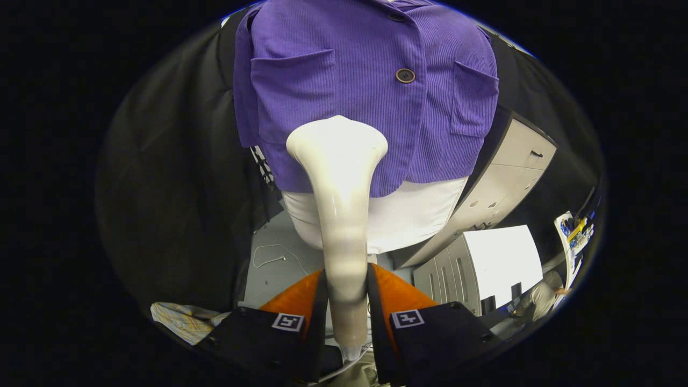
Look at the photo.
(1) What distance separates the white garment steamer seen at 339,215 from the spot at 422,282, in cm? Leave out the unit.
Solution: 99.8
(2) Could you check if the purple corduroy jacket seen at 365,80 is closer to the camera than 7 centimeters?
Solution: No
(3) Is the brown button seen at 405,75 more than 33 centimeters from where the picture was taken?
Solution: No
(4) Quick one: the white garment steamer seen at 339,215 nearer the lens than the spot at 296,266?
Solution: Yes
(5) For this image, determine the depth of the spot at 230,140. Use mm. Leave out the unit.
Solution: 737
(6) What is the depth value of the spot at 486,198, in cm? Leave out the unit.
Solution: 45.4
